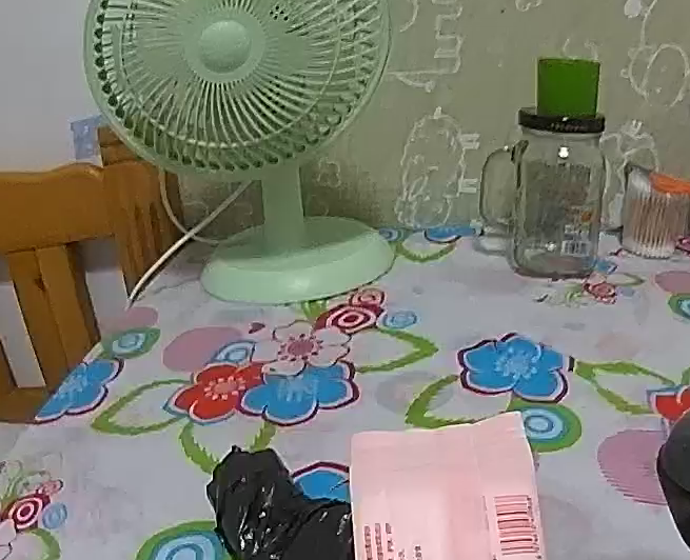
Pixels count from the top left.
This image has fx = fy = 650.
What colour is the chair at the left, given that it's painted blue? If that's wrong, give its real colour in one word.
Brown
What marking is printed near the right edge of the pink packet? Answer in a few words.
A dark red barcode
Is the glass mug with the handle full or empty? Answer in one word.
Empty
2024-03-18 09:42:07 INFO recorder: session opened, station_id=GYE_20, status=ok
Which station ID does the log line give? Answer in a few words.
GYE_20
In this photo, does the crumpled black plastic bag seen at (277, 524) lie less than 19 centimeters from the point the shot was taken from?
No.
